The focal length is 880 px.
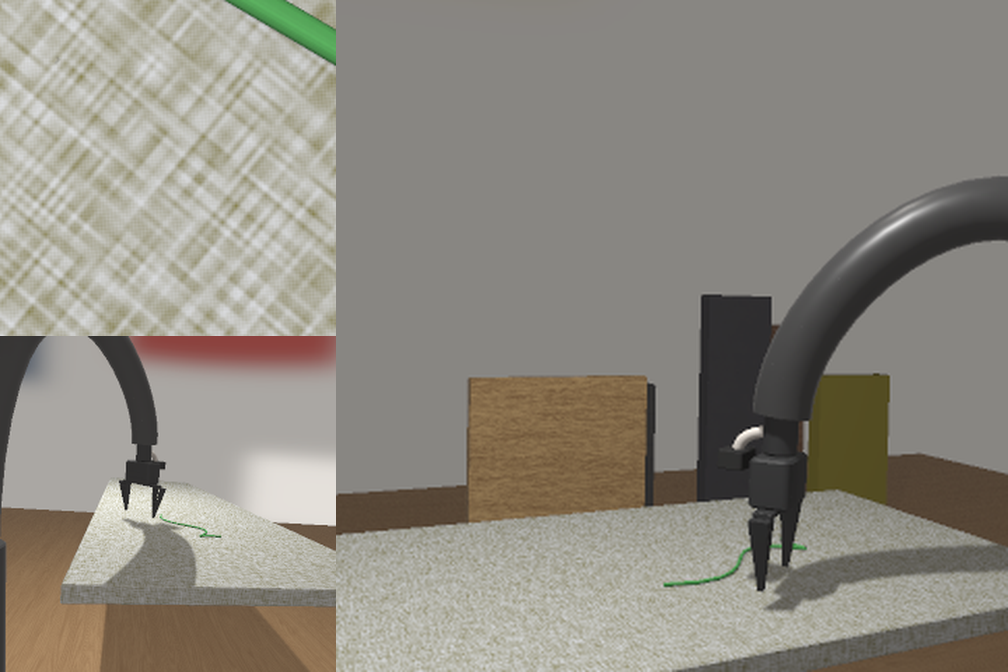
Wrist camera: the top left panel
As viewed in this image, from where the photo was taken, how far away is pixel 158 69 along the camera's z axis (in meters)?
0.152

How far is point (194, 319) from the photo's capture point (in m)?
0.147

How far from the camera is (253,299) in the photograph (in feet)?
0.482

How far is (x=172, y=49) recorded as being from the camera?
0.152 metres
